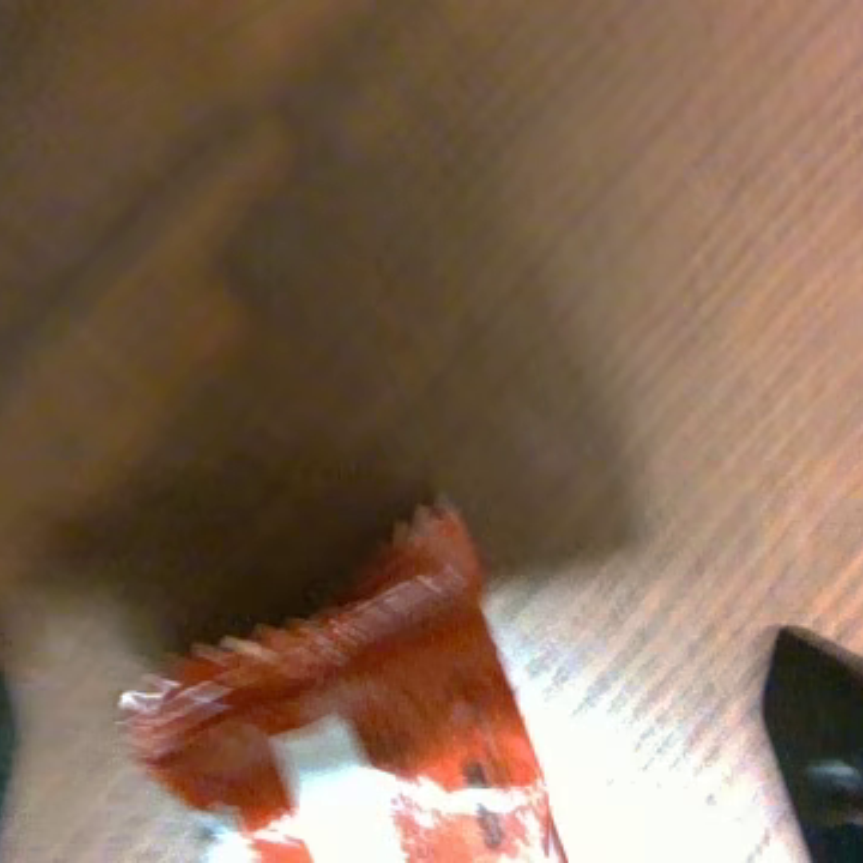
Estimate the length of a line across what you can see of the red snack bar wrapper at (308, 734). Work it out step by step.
True size ≈ 4.6 cm
Edges: (156, 778), (504, 680)
Size in the image = √((504 − 156)² + (778 − 680)²) = 362 px
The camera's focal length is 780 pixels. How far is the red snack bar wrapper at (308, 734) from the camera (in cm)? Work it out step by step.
Distance = focal length × true size / size in the image = 780 × 4.6 / 362 = 9.9 cm
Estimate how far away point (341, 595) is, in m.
0.108
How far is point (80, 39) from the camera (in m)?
0.098
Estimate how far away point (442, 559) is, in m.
0.107
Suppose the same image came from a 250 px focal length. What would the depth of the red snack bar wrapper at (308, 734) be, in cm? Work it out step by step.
Distance = focal length × true size / size in the image = 250 × 4.6 / 362 = 3.2 cm
